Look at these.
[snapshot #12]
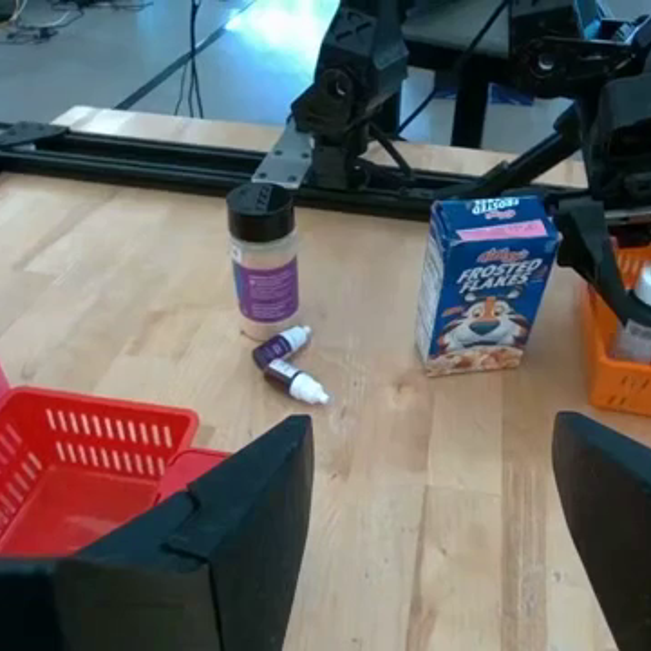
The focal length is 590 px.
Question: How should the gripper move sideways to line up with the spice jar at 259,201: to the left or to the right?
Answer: left

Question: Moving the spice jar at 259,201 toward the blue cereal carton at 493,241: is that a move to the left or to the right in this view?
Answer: right

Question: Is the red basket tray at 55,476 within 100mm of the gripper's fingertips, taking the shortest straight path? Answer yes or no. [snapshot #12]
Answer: no

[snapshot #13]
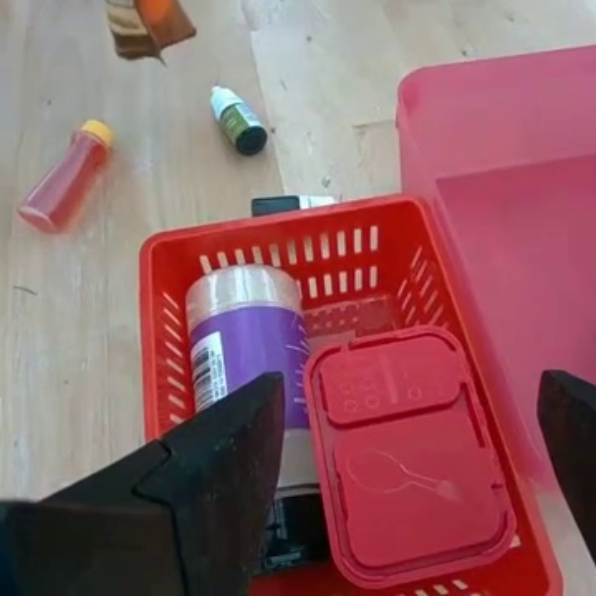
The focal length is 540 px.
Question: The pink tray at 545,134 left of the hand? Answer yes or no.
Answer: no

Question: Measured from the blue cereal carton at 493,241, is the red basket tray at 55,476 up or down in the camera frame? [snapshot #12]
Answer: down

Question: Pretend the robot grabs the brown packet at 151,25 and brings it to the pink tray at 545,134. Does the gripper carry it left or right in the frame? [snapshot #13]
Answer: right

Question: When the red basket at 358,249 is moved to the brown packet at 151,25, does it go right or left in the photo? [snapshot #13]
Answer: left

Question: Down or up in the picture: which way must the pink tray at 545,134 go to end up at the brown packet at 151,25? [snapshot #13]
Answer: up

